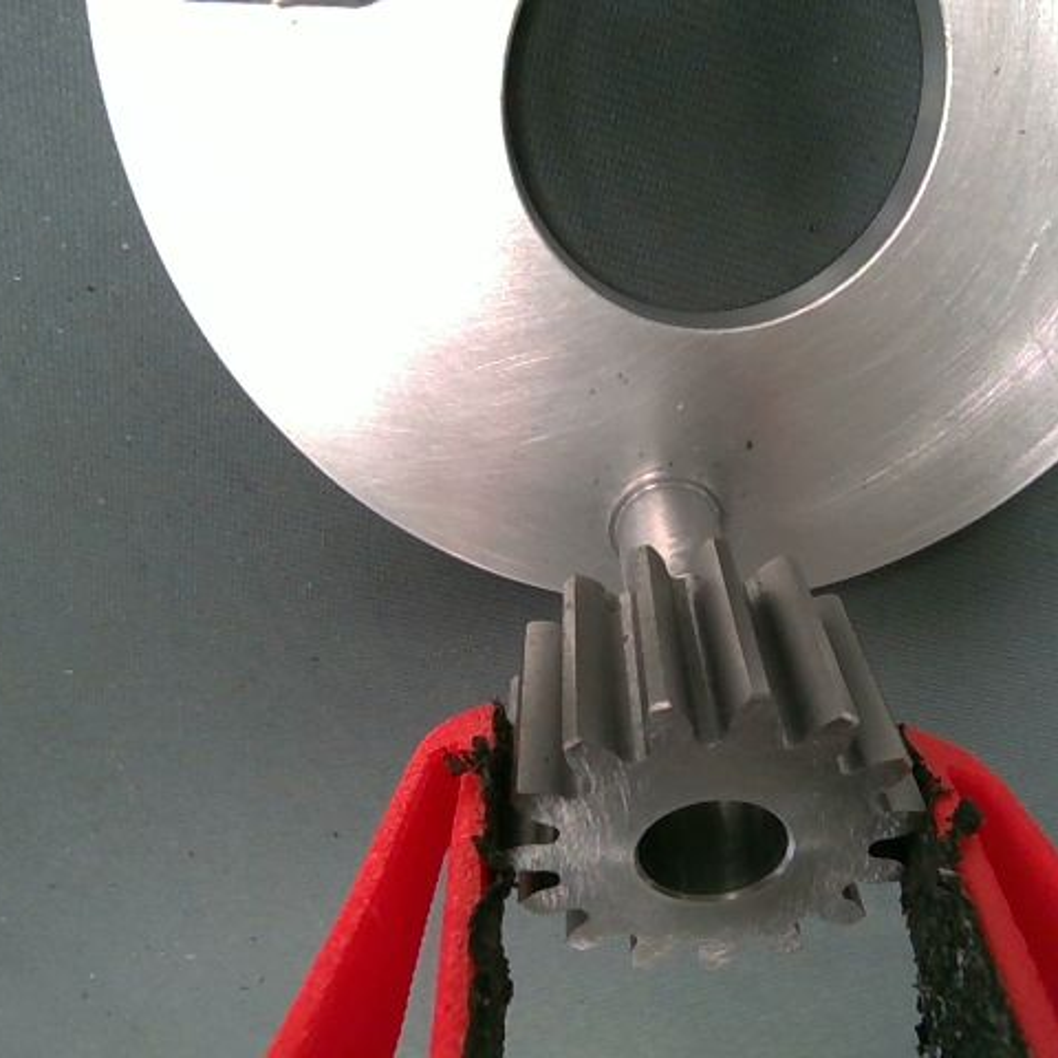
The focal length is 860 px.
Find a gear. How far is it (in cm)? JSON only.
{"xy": [713, 776], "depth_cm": 7.8}
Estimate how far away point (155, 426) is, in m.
0.12
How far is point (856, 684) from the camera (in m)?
0.08
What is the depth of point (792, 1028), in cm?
20.9
